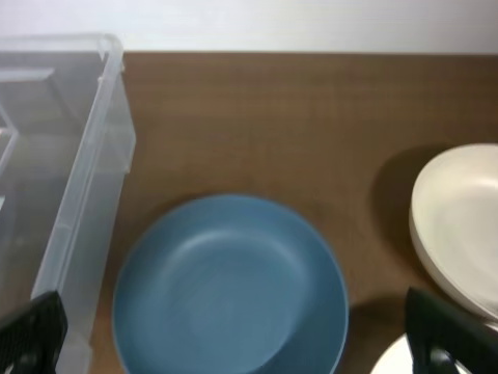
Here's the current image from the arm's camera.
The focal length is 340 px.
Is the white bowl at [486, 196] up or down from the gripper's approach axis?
Shift down.

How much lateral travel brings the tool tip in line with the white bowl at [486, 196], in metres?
Just about 0.296 metres to the right.

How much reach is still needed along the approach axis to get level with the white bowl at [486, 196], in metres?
Approx. 0.273 metres.

